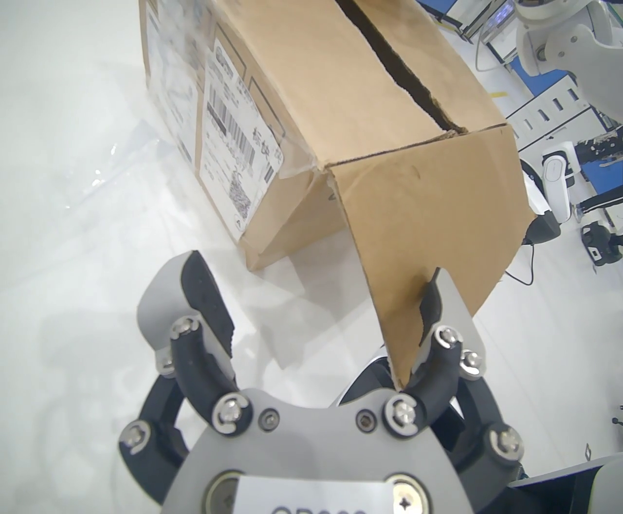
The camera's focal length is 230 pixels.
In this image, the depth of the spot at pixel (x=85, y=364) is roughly 15.7 cm.
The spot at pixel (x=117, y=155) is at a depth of 21.0 cm.
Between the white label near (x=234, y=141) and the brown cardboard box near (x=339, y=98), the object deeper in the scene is the white label.
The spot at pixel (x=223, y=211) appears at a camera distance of 21.1 cm.
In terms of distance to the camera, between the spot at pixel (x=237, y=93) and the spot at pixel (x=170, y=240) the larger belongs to the spot at pixel (x=170, y=240).
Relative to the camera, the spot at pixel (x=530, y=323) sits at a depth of 161.5 cm.
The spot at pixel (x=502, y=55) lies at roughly 385.7 cm from the camera.
